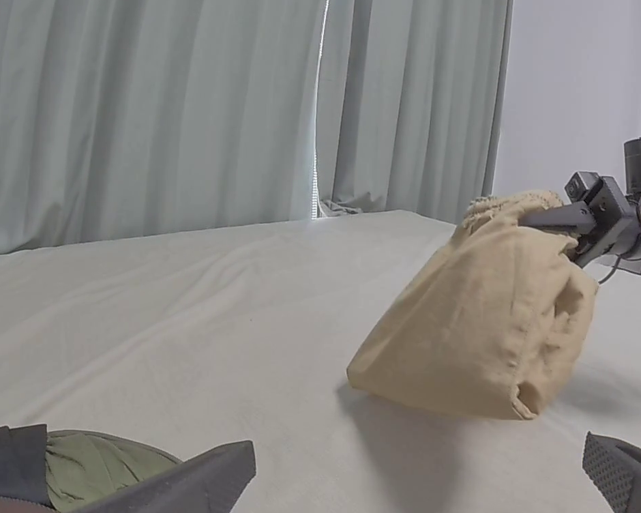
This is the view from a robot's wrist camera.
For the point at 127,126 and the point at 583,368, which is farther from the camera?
the point at 127,126
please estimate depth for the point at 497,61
roughly 1.86 metres
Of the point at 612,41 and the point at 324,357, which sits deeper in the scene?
the point at 612,41
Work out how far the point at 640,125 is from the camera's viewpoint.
roughly 1.70 metres
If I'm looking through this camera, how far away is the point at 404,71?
roughly 1.52 metres
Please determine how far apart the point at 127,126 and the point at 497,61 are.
roughly 2.04 metres
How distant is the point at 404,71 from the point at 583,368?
roughly 1.52 metres
